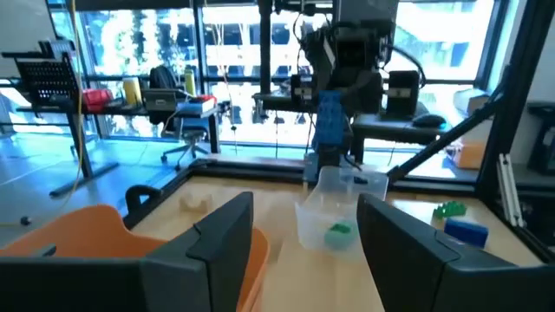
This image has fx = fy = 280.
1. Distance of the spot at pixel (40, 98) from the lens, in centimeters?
208.7 cm
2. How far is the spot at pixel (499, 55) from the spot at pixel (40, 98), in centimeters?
414.3 cm
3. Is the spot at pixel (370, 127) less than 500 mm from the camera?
no
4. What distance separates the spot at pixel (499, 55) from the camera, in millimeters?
2819 mm
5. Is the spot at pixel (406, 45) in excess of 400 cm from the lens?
no
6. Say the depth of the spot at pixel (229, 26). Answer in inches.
125.0 in
